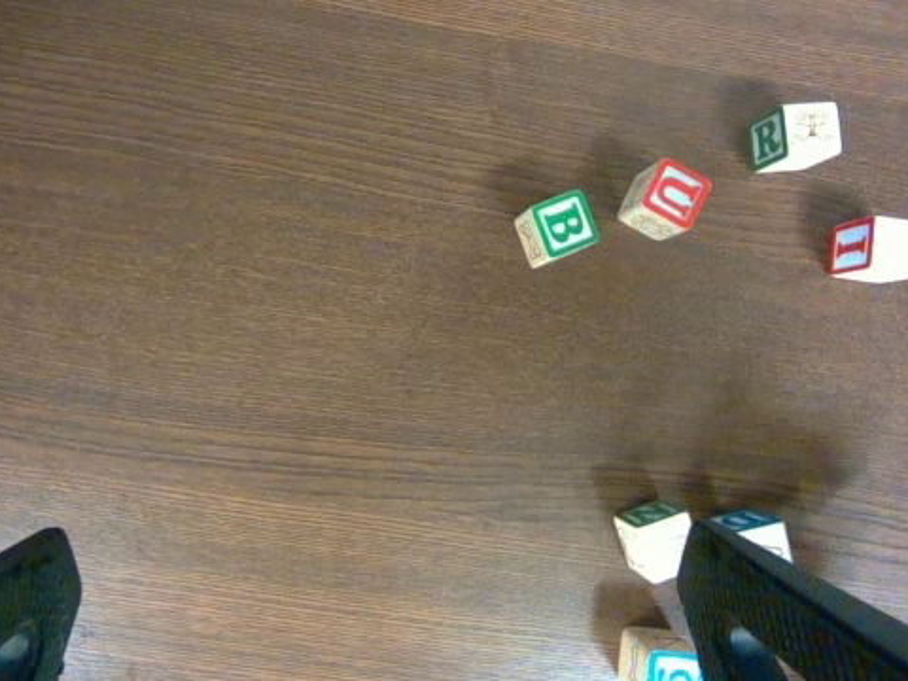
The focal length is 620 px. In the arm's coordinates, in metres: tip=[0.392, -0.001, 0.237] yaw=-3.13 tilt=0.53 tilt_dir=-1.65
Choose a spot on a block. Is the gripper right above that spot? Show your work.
Block: pixel (670, 188)
Going straight down, the gripper lands at: (357, 435)
Error right in the image ≈ 0.163 m
Error up in the image ≈ 0.133 m
Image right, in the arm's axes = (cos(yaw), sin(yaw)) = (cos(-3.13), sin(-3.13)) = (-1.000, -0.012)
Image up, in the arm's axes = (-sin(yaw), cos(yaw)) = (0.012, -1.000)
Move = error right · image right + error up · image up = 0.163 · (-1.000, -0.012) + 0.133 · (0.012, -1.000) = (-0.161, -0.135) m
New position = tip + move = (0.392, -0.001) + (-0.161, -0.135) = (0.231, -0.136) m
Length of the move = √((-0.161)² + (-0.135)²) = 0.210 m
Lined up (within 0.02 m)? 0.210 ≥ 0.02, so no
